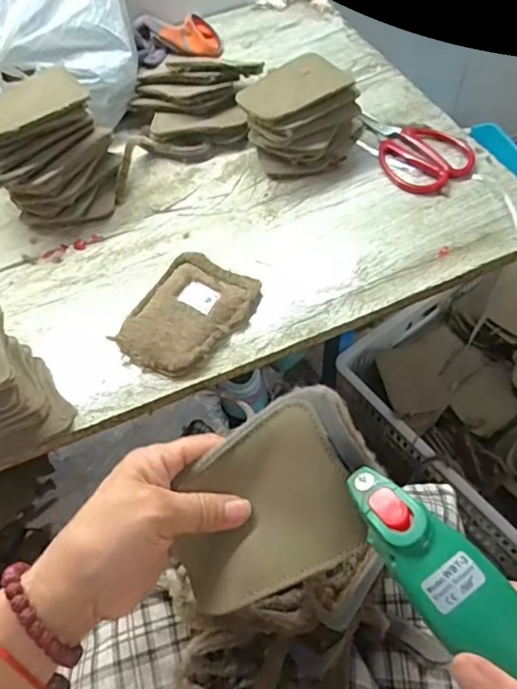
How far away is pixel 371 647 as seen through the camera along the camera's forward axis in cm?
40.3

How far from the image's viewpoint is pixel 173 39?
0.786m

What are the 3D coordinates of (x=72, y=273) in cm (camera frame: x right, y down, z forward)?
(-19.2, -7.3, 55.9)

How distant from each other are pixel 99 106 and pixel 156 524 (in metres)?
0.553

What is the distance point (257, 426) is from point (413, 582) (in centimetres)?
11.3

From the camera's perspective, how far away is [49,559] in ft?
0.885

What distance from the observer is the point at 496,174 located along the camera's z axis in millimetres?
604

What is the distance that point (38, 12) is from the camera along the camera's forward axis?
0.609 m

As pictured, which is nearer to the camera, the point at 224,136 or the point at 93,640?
the point at 93,640

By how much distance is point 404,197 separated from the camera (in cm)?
59.5

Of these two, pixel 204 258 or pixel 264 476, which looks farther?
pixel 204 258

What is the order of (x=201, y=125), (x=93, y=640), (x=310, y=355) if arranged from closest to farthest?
(x=93, y=640) → (x=201, y=125) → (x=310, y=355)

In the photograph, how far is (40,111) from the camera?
52.6cm

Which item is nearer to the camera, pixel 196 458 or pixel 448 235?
pixel 196 458

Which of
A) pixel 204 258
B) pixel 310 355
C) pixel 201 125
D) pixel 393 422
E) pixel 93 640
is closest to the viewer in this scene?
pixel 93 640

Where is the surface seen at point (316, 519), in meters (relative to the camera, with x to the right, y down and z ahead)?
(0.032, 0.097, 0.300)

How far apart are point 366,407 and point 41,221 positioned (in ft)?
1.863

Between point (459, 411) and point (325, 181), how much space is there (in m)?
0.482

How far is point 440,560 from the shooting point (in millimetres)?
244

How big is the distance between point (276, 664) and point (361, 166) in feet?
1.679

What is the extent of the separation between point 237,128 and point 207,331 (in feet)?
0.969

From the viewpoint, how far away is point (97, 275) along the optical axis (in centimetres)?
55.5

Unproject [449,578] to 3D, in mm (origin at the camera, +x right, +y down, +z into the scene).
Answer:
(85, 103, 239)
